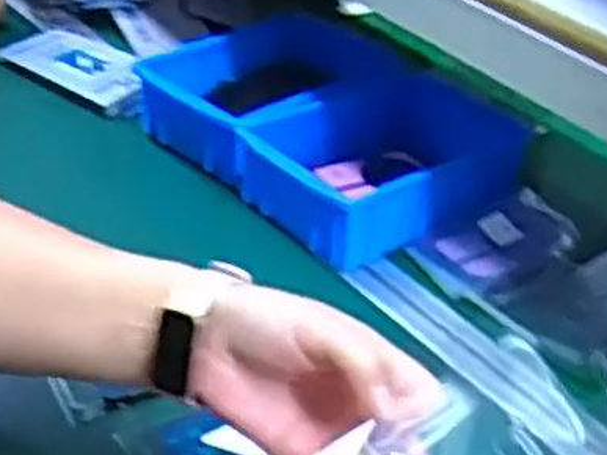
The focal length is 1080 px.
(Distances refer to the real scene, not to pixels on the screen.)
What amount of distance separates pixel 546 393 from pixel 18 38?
0.633m

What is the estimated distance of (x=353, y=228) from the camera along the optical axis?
74.6 centimetres

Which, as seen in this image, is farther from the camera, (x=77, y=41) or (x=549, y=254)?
(x=77, y=41)

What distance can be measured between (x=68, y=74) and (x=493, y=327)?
0.454 meters

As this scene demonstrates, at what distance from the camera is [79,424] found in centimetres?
62.6

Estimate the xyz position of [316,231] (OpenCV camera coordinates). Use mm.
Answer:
(9, 3, 766)

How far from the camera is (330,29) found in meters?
0.953

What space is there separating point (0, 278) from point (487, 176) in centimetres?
40.2

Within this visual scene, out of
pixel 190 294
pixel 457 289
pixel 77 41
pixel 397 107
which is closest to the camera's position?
pixel 190 294

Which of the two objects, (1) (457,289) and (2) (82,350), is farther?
(1) (457,289)

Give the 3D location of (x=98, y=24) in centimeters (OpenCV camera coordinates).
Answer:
(-19.9, -19.7, 106.1)

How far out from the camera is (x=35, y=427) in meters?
0.619

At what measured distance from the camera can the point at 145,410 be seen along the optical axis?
0.633 m

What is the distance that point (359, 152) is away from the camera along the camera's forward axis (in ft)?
2.922

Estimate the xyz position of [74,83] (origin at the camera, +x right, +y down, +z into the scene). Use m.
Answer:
(-0.197, -0.123, 0.939)

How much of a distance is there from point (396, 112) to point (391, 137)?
0.080 feet

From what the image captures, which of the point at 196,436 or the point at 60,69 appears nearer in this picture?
the point at 196,436

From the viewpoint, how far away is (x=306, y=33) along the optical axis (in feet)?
3.126

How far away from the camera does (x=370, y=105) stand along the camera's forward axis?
2.989 feet

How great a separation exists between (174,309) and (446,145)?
0.392 meters

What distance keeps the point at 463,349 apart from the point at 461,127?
0.219 m

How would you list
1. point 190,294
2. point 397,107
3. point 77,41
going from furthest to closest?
1. point 77,41
2. point 397,107
3. point 190,294

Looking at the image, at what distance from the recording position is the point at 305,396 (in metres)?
0.505
